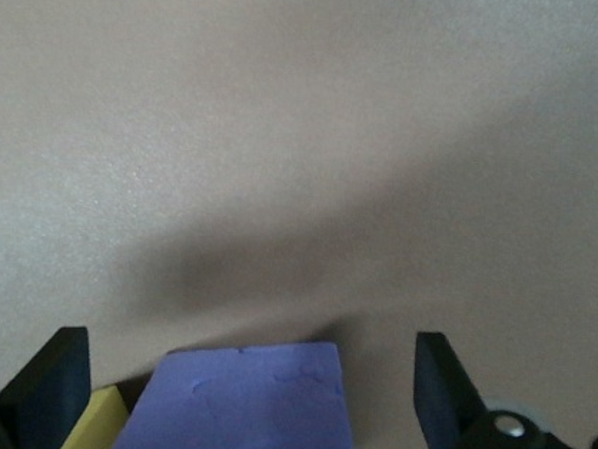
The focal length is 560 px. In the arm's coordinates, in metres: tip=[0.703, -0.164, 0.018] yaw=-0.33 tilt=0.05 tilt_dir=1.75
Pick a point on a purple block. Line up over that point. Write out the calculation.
Purple block: at (256, 415)
Where the gripper would land: (258, 332)
Error right in the image ≈ 0.003 m
Error up in the image ≈ -0.006 m
Image right, in the arm's axes = (cos(yaw), sin(yaw)) = (cos(-0.33), sin(-0.33)) = (0.946, -0.324)
Image up, in the arm's axes = (-sin(yaw), cos(yaw)) = (0.324, 0.946)
Move = error right · image right + error up · image up = 0.003 · (0.946, -0.324) + (-0.006) · (0.324, 0.946) = (0.001, -0.007) m
Target = tip + move = (0.703, -0.164) + (0.001, -0.007) = (0.704, -0.171) m
Distance to move = √(0.001² + (-0.007)²) = 0.007 m
Lined up already (within 0.02 m)? 0.007 < 0.02, so yes
